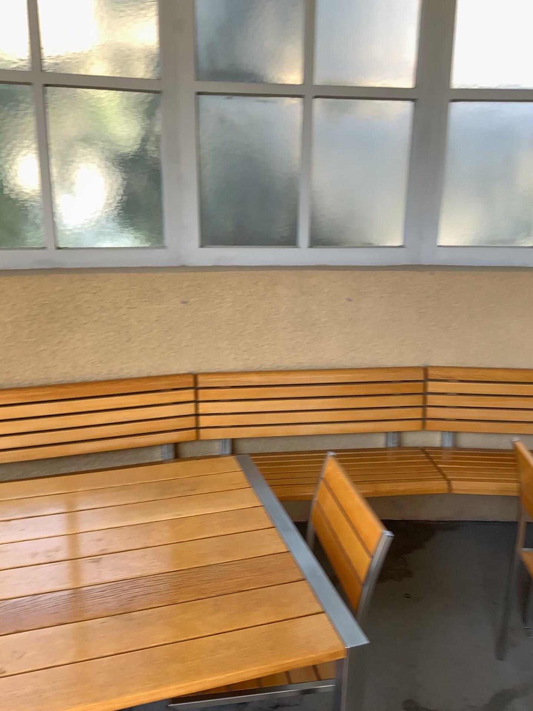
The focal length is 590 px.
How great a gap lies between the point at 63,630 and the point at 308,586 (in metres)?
0.53

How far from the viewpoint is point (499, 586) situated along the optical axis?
2496 mm

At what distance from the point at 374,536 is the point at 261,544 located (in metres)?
0.29

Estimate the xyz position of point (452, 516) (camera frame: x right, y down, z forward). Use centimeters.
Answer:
(94, 84, 296)

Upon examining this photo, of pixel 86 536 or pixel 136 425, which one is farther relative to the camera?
pixel 136 425

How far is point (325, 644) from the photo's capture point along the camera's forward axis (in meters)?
1.18

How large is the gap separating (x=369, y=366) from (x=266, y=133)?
1172mm

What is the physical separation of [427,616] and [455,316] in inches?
51.4

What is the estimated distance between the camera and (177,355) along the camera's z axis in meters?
2.66

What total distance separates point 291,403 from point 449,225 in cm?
114

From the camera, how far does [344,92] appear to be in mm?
2635

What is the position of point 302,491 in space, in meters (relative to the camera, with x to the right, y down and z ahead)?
(0.15, 0.57, 2.33)

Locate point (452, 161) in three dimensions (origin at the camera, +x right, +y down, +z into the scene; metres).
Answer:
(0.87, -0.87, 2.76)

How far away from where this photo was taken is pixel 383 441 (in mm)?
2832

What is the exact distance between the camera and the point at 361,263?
106 inches

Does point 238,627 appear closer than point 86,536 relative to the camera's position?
Yes

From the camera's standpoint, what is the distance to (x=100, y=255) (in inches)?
99.9

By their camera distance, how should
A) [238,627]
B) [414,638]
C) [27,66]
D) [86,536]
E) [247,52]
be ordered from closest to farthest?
[238,627] → [86,536] → [414,638] → [27,66] → [247,52]

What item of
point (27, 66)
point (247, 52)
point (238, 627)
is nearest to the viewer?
point (238, 627)

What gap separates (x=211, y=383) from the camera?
2641mm

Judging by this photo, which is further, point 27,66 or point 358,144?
point 358,144

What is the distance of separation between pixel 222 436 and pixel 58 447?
2.31 feet

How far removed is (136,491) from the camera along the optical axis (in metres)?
1.75
